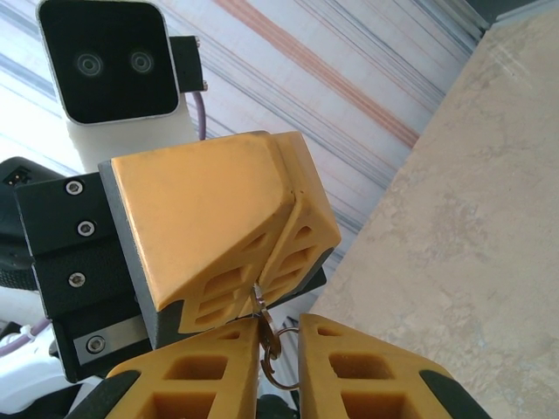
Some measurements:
* **the small metal key at (267, 330) z-depth:** 9.1 cm
* **depth at the spot at (452, 115):** 61.9 cm
* **range the spot at (79, 90) to the small metal key at (267, 330):** 10.4 cm
* **the spot at (293, 60) z-depth:** 65.5 cm
* **the spot at (234, 308) camera depth:** 9.2 cm
* **the spot at (79, 90) depth (from camera):** 12.1 cm
